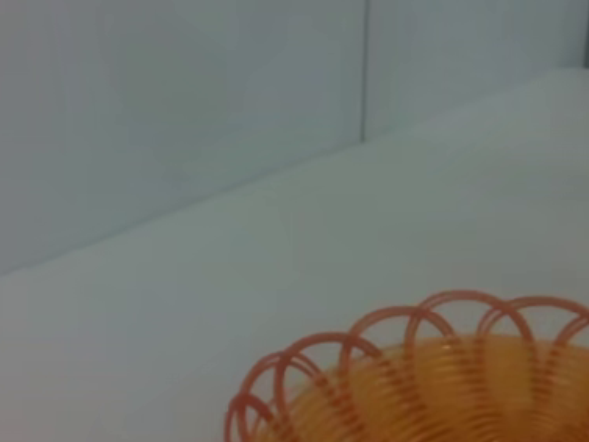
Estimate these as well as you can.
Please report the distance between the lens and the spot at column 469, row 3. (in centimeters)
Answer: 77.0 cm.
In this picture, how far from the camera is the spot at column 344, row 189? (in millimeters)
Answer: 624 mm.
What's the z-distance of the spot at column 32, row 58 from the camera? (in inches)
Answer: 18.5 in.
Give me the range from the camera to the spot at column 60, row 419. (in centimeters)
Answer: 37.9 cm.
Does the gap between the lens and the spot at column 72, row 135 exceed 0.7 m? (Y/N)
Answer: N.
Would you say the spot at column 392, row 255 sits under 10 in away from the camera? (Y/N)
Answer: N.
